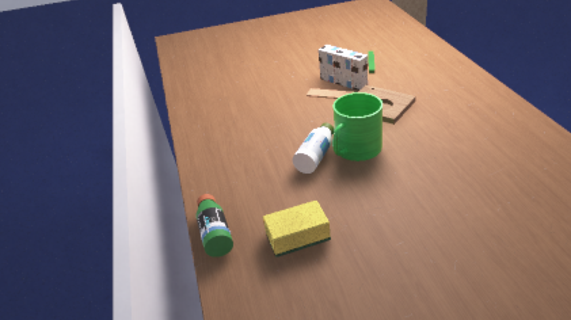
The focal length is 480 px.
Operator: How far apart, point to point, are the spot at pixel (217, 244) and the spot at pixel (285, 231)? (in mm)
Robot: 106 millimeters.
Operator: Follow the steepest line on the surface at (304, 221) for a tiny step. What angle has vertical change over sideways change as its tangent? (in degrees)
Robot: 1°.
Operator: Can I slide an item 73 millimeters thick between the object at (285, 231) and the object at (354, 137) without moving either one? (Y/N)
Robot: Y.
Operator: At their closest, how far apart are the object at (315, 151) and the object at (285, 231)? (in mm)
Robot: 114 millimeters.
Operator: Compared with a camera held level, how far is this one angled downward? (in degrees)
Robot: 35°.
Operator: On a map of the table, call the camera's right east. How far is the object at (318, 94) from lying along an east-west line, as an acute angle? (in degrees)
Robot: 20°.
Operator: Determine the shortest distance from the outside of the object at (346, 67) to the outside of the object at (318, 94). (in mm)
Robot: 14 millimeters.
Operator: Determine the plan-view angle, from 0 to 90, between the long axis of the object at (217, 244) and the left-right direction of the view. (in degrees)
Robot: 73°.
